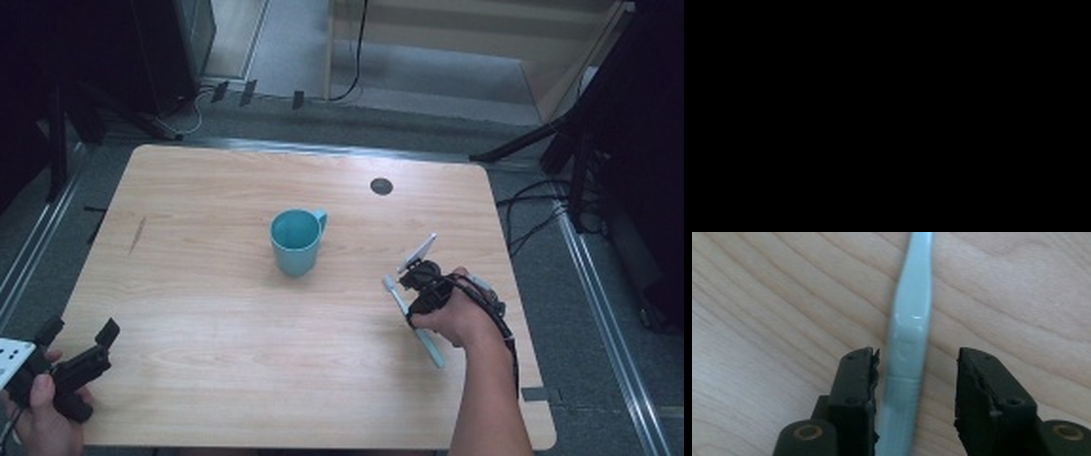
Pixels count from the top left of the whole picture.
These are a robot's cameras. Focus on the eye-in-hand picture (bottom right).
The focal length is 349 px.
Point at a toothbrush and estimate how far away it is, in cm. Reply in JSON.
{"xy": [907, 365], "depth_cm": 11.4}
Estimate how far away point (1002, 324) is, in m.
0.12
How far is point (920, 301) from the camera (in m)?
0.11
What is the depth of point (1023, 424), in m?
0.07
